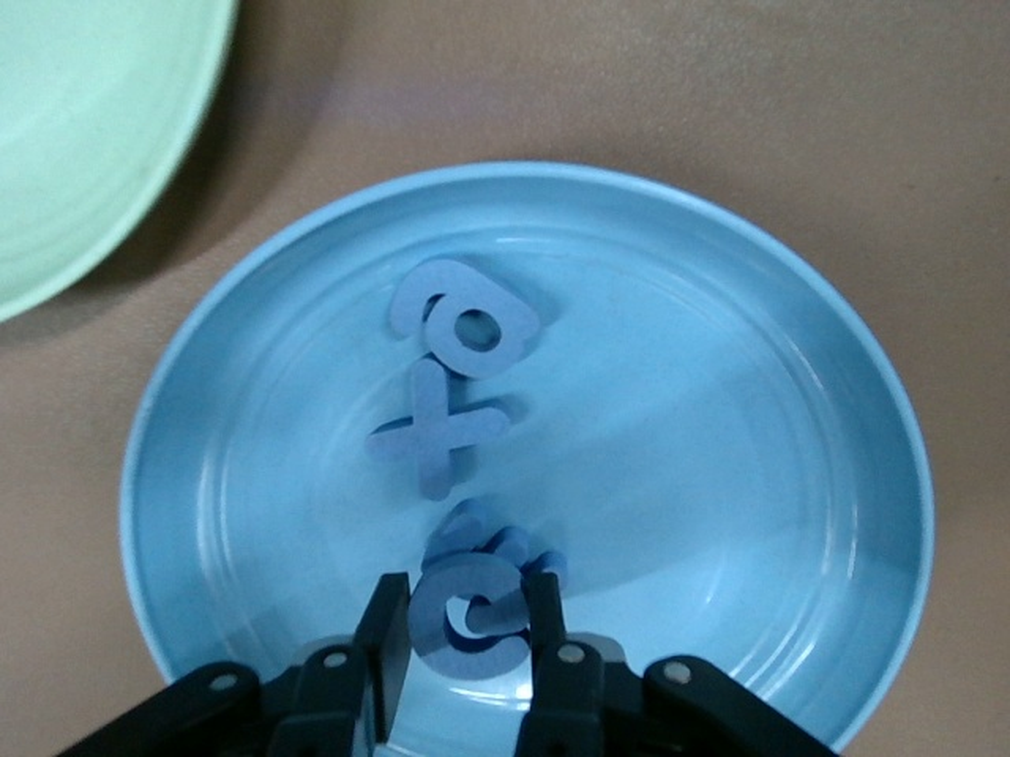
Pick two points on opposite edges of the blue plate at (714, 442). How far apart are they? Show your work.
Physical size ~ 18.4 cm
Edge pixels: (144, 398), (928, 480)
Apparent size = sqrt((928 - 144)**2 + (480 - 398)**2) = 788 px
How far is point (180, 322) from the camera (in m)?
0.16
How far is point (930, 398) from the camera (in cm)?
16.3
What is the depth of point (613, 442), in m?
0.16
